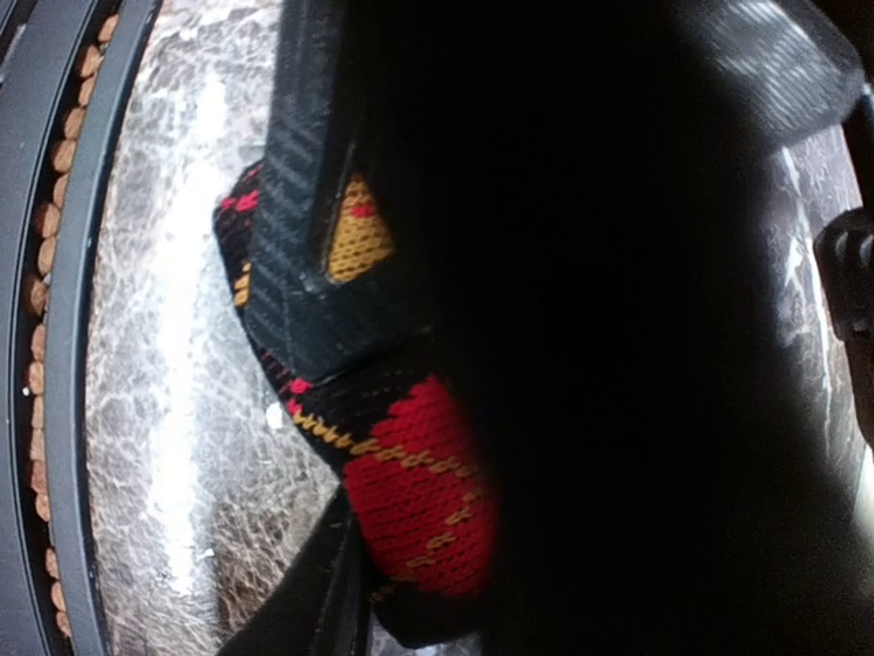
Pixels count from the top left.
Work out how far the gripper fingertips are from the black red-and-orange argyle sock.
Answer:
Approximately 24 mm.
